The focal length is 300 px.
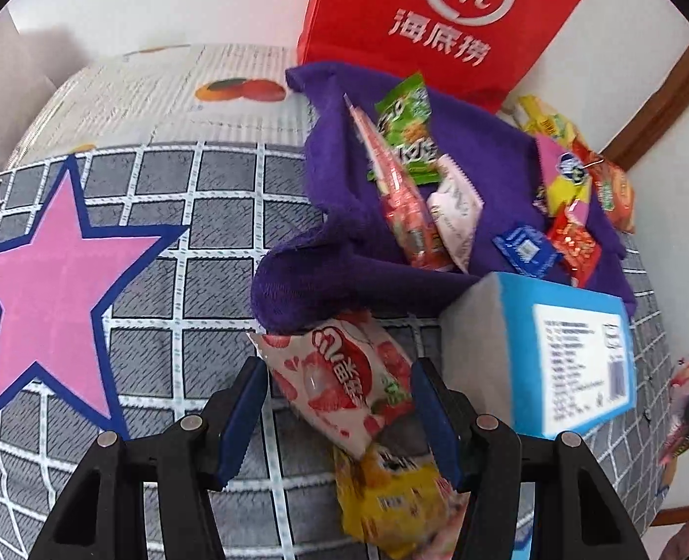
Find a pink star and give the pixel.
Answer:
(53, 279)

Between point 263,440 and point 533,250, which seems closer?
point 263,440

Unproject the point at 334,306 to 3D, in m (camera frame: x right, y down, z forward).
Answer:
(-0.005, 0.013, 0.143)

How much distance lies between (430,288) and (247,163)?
13.8 centimetres

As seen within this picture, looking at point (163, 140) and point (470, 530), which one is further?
point (163, 140)

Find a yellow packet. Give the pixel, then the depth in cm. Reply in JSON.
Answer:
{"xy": [394, 501], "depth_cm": 8.3}

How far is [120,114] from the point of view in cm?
17.6

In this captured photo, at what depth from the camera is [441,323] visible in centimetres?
17.0

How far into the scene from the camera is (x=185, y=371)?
125 millimetres

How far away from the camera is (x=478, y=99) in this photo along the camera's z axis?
0.26m

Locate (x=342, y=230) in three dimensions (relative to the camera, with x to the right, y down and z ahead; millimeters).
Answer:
(-1, -21, 130)

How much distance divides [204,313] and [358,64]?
0.805ft

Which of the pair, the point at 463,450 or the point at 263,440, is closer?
the point at 463,450

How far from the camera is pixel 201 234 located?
154mm

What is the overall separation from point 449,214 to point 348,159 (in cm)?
7.0

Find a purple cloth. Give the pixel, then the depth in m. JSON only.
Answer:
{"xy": [334, 190], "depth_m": 0.145}

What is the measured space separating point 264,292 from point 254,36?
0.33 m

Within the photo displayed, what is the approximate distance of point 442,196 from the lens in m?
0.18

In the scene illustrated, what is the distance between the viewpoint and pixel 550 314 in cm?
12.5

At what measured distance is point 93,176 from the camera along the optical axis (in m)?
0.14

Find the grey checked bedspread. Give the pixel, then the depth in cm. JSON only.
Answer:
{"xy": [196, 259], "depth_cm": 14.9}

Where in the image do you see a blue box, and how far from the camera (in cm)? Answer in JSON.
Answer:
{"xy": [566, 358], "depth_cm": 11.8}

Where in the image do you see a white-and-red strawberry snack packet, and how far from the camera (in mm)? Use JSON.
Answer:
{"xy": [344, 382], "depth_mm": 124}
